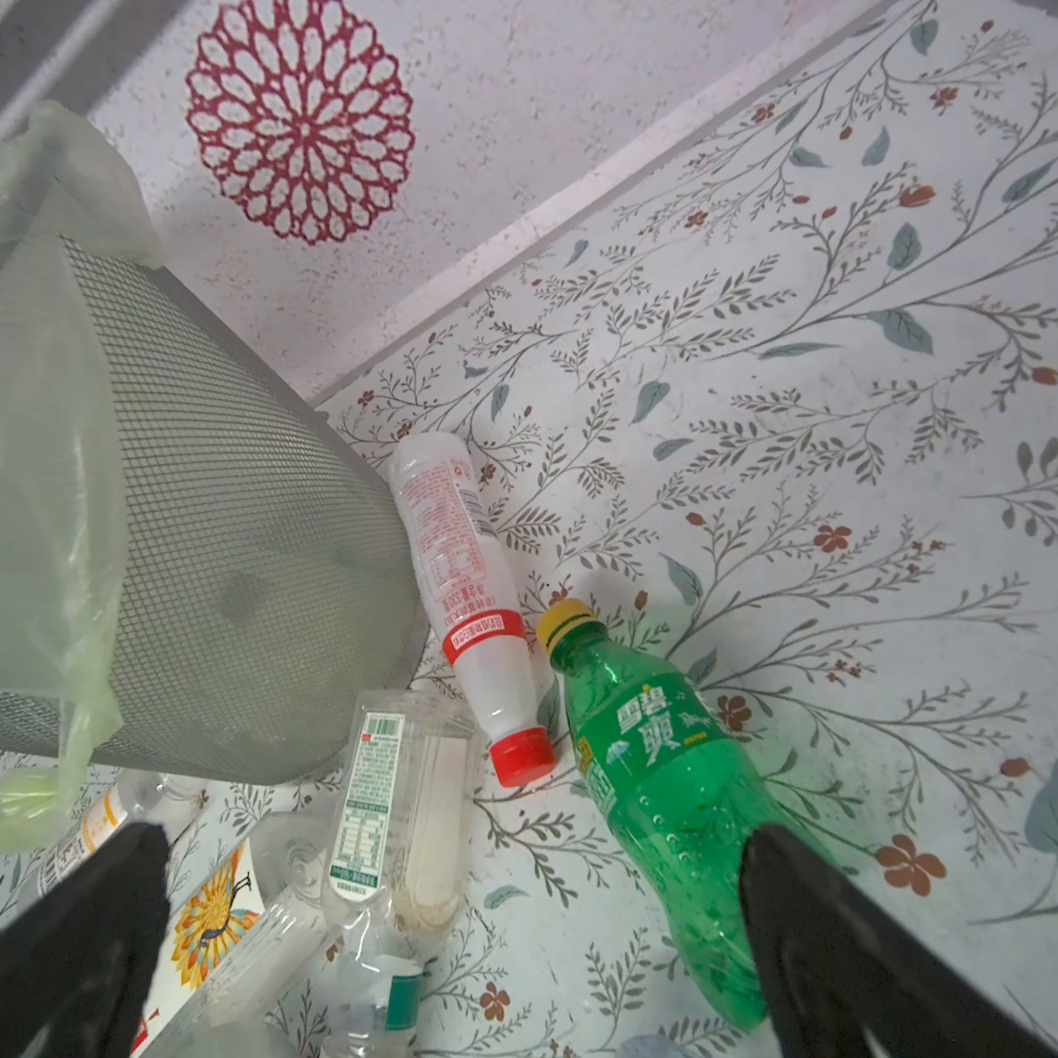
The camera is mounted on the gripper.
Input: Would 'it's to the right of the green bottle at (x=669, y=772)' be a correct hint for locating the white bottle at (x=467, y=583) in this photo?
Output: no
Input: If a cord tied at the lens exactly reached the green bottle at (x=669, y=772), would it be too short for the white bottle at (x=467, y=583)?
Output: yes
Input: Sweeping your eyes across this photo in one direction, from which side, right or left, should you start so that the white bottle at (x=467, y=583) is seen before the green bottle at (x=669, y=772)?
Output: left
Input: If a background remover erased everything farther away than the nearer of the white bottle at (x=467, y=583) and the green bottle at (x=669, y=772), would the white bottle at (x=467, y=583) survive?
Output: no
